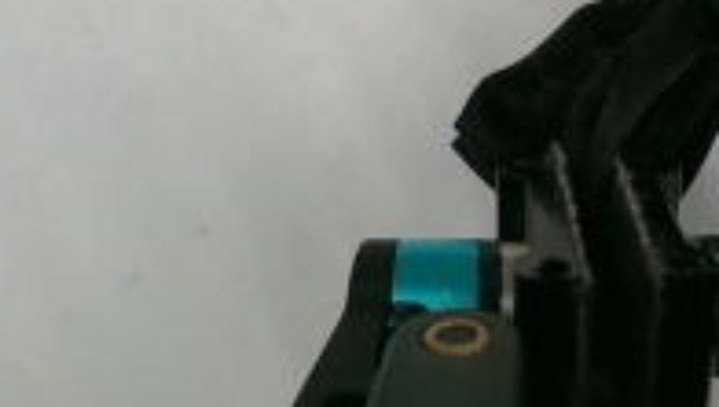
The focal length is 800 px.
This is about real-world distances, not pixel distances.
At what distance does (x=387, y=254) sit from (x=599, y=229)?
25 millimetres

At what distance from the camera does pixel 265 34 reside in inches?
6.32

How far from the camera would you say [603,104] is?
0.092m

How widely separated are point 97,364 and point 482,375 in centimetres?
10.5

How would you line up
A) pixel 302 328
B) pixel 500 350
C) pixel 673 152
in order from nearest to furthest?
pixel 500 350, pixel 673 152, pixel 302 328

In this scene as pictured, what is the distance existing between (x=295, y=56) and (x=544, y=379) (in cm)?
9.6

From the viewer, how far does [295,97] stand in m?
0.157

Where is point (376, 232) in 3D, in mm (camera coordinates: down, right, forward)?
(5, 4, 149)

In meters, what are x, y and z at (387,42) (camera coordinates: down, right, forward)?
(-0.031, 0.006, 0.156)

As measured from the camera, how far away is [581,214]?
0.093 metres

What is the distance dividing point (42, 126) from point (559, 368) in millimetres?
121

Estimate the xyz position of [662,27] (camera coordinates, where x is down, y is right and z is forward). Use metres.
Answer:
(-0.020, 0.035, 0.087)

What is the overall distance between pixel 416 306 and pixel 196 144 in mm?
84

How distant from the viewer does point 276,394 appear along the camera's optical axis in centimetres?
14.6

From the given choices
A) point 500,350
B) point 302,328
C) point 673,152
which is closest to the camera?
point 500,350

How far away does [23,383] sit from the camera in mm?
155

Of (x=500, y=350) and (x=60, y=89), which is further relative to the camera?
(x=60, y=89)

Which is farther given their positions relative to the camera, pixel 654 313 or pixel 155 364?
pixel 155 364

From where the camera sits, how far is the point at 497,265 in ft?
0.286

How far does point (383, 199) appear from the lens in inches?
5.89

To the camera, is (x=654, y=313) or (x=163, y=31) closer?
(x=654, y=313)

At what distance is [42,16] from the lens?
0.557 ft
